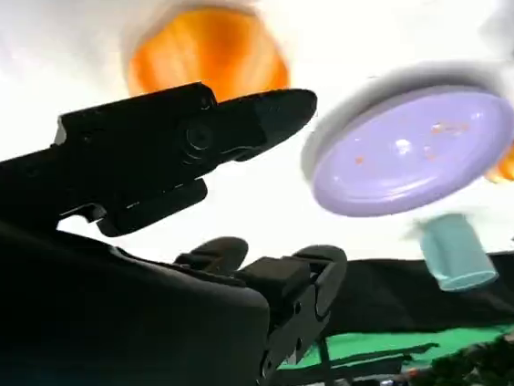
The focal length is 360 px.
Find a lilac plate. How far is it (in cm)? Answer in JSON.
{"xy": [421, 145], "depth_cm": 36.0}
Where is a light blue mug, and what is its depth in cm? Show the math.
Position in the image: (459, 264)
Edges: (434, 219), (472, 288)
Span in pixels = √((472 − 434)² + (288 − 219)²) = 79 px
Actual span ≈ 12.1 cm
Distance = focal length × actual span ÷ span in pixels = 360 × 12.1 ÷ 79 = 55.1 cm
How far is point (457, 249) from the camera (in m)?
0.52
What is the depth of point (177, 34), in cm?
20.6
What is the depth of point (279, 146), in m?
0.33
